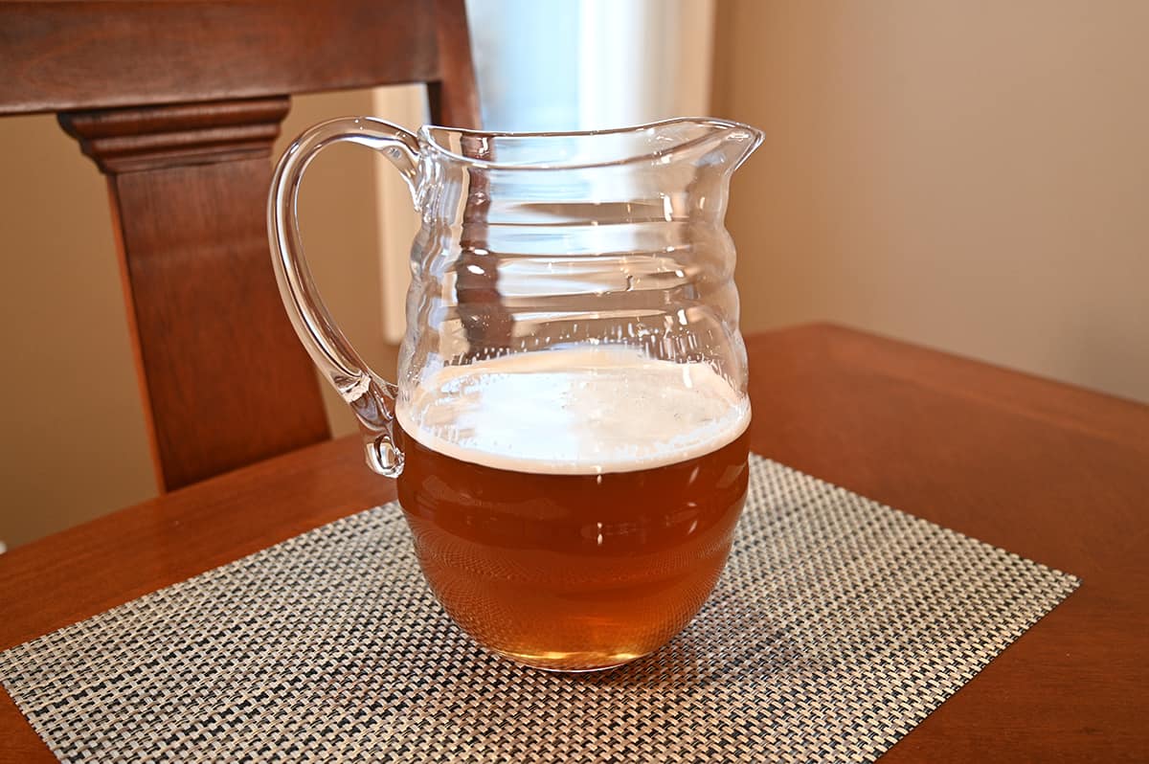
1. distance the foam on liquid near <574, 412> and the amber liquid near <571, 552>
56 mm
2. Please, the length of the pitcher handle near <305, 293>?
144 mm
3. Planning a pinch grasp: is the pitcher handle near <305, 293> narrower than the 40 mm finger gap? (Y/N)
N
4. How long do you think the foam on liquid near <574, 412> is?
136 mm
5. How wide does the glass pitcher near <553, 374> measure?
207 mm
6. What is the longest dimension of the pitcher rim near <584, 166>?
132 mm
